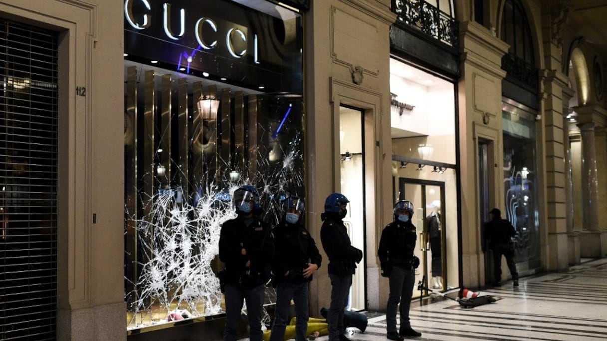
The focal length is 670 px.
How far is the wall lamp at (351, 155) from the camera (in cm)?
1037.5
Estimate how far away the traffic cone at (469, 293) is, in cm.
1110.2
